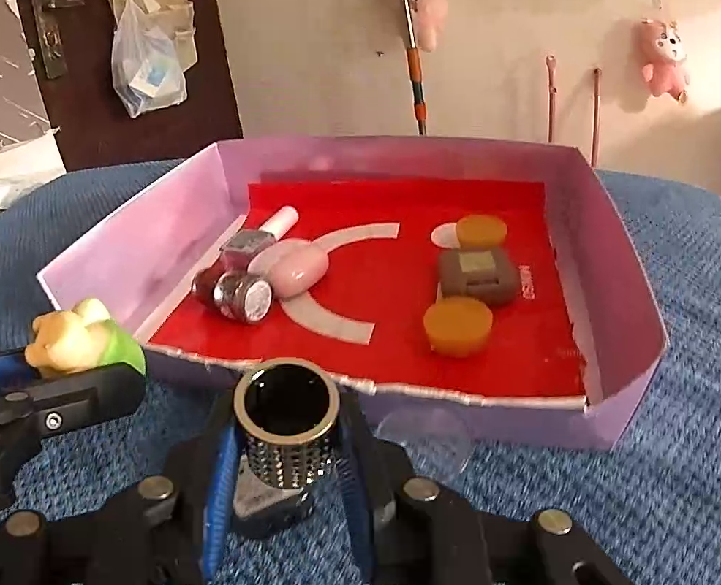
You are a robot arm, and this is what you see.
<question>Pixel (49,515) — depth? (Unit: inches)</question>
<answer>Pixel (49,515) sits about 6.4 inches away.</answer>
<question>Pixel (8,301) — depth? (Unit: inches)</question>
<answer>Pixel (8,301) sits about 12.6 inches away.</answer>
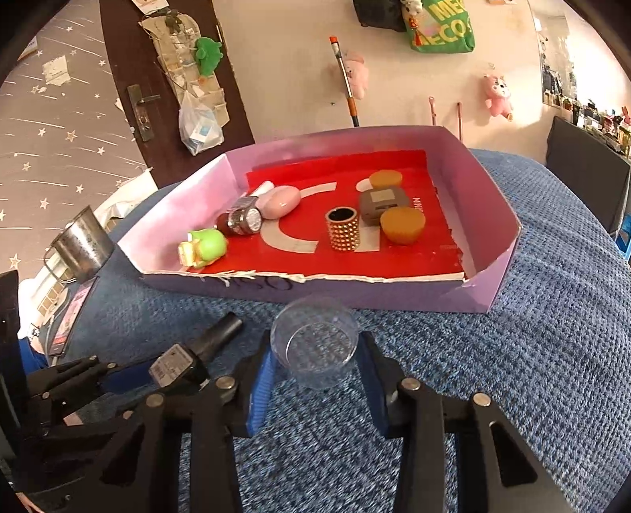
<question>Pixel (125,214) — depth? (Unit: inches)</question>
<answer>Pixel (125,214) sits about 24.0 inches away.</answer>
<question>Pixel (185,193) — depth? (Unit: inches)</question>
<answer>Pixel (185,193) sits about 10.9 inches away.</answer>
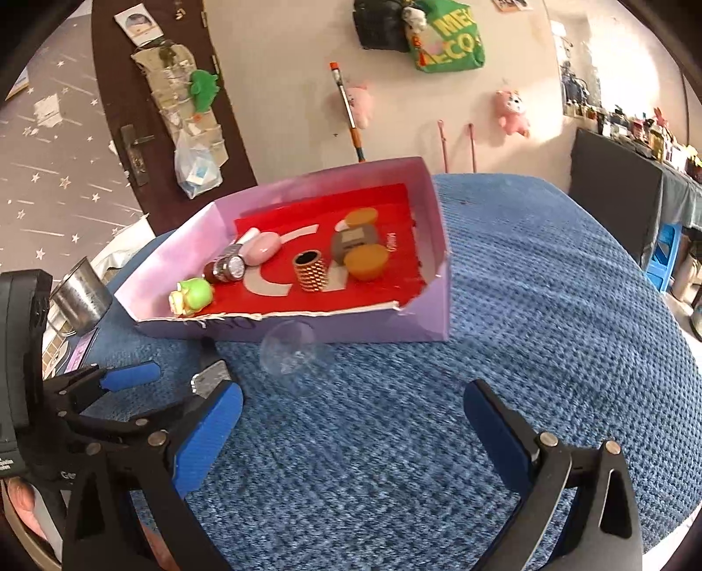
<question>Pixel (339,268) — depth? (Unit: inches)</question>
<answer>Pixel (339,268) sits about 10.1 inches away.</answer>
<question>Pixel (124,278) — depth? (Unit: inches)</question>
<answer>Pixel (124,278) sits about 17.8 inches away.</answer>
